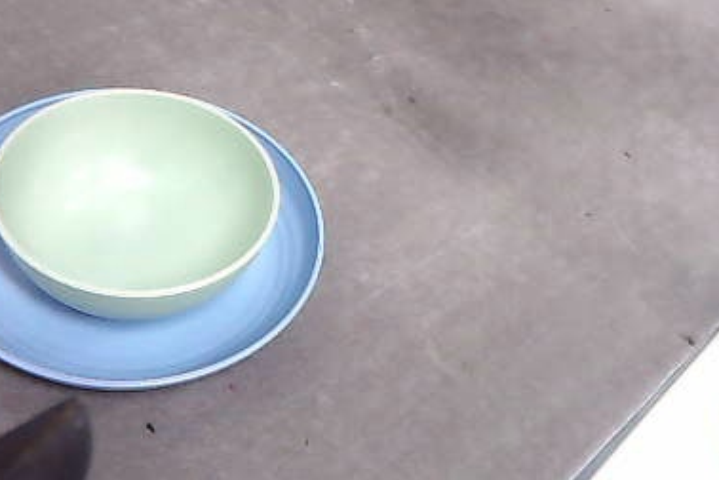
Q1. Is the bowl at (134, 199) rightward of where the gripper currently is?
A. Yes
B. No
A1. B

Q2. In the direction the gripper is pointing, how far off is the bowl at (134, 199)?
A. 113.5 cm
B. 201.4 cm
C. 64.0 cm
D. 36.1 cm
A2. D

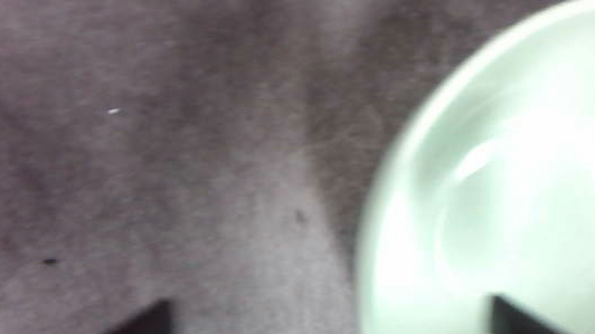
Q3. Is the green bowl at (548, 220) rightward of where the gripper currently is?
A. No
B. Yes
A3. B

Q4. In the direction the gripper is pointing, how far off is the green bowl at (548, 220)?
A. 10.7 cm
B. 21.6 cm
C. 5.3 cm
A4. C

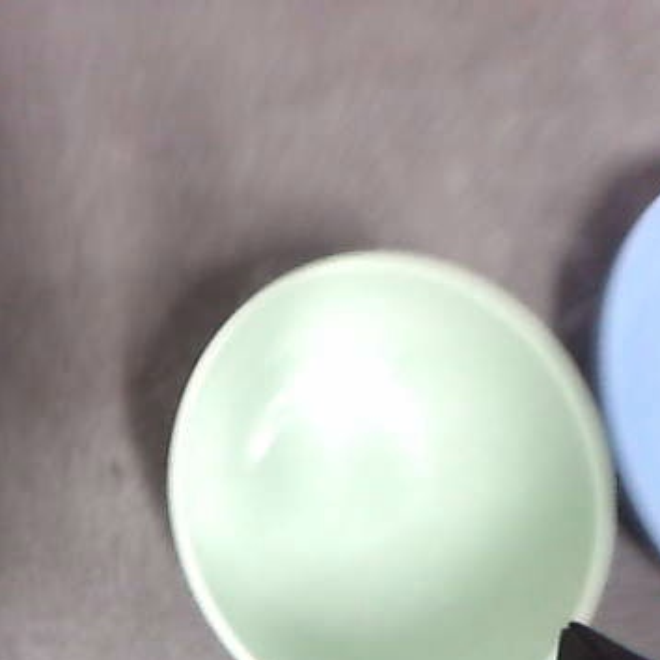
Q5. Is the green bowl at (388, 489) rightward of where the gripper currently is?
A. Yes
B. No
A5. A

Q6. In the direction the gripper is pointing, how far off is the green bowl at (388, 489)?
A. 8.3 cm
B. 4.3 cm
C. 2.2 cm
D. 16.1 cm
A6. D

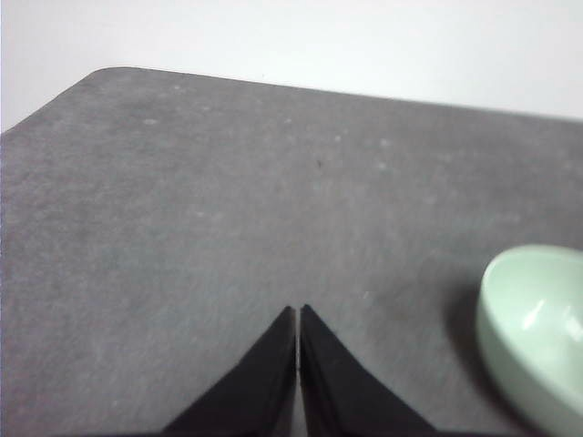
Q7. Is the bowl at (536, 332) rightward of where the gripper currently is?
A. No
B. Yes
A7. B

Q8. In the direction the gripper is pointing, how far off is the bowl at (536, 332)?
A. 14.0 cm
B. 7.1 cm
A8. A

